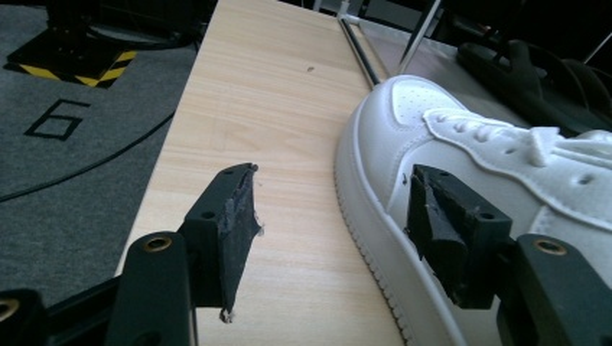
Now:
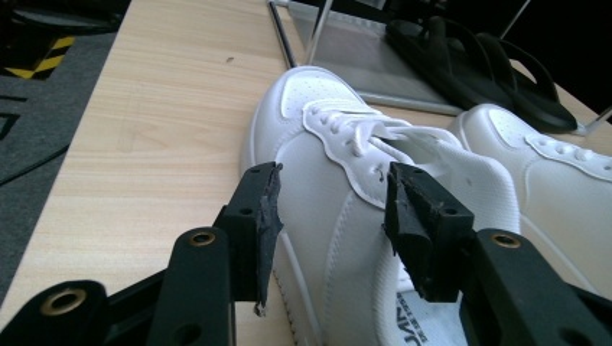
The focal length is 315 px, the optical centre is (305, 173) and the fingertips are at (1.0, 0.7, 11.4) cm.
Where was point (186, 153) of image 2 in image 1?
[279, 158]
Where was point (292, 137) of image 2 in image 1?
[417, 145]
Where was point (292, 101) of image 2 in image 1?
[404, 108]
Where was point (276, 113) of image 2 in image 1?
[388, 119]
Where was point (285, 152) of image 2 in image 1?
[409, 161]
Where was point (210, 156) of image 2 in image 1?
[302, 163]
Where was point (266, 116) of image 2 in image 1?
[375, 122]
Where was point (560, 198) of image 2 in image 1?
out of view
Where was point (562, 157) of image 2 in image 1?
out of view
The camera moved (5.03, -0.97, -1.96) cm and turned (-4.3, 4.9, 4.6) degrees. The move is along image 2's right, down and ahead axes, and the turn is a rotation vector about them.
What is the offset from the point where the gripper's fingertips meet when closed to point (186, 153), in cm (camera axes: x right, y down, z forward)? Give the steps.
In image 1: (279, 158)
Lens distortion: small
With the camera's turn undone = (279, 158) rotated by (4.3, -4.9, -4.6) degrees = (249, 137)
Parallax in x = 249 − 186 = 63 px
Pixels from centre = 249 − 305 = -56 px
Depth = (focal length × move right − pixels from centre × move ahead) ÷ parallax = (315 × 5.03 − (-56) × (-1.96)) ÷ 63 = (1584.45 − 109.76) ÷ 63 = 1474.69 ÷ 63 = 23.4 cm
Right of the camera = (x − centre x) × depth ÷ focal length = (186 − 305) × 23.4 ÷ 315 = -8.8 cm
Down from the camera = (y − centre y) × depth ÷ focal length = (153 − 173) × 23.4 ÷ 315 = -1.5 cm
From the fingertips = (right, down, depth) − fingertips = (-8.8, -1.5, 23.4) − (1.0, 0.7, 11.4) = (-9.8, -2.2, 12.0) cm
Between the fingers? no
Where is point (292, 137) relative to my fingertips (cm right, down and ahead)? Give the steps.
In image 1: (417, 145)
Lens distortion: small
With the camera's turn undone = (417, 145) rotated by (4.3, -4.9, -4.6) degrees = (385, 114)
Parallax in x = 385 − 292 = 93 px
Pixels from centre = 385 − 305 = 80 px
Depth = (focal length × move right − pixels from centre × move ahead) ÷ parallax = (315 × 5.03 − 80 × (-1.96)) ÷ 93 = (1584.45 − (-156.8)) ÷ 93 = 1741.25 ÷ 93 = 18.7 cm
Right of the camera = (x − centre x) × depth ÷ focal length = (292 − 305) × 18.7 ÷ 315 = -0.8 cm
Down from the camera = (y − centre y) × depth ÷ focal length = (137 − 173) × 18.7 ÷ 315 = -2.1 cm
From the fingertips = (right, down, depth) − fingertips = (-0.8, -2.1, 18.7) − (1.0, 0.7, 11.4) = (-1.8, -2.8, 7.3) cm
Between the fingers? no
